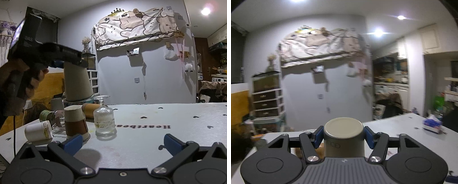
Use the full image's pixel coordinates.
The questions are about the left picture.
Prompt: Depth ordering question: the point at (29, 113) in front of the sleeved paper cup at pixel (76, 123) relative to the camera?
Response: no

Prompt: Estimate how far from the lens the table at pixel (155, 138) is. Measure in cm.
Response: 32.7 cm, roughly.

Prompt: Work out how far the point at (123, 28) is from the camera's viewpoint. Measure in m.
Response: Close to 1.294 m.

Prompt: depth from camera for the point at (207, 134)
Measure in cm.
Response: The camera is 28.3 cm from the point at (207, 134).

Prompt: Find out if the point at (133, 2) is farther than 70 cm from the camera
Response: yes

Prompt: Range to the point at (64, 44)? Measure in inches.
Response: It's roughly 64.5 in from the lens.

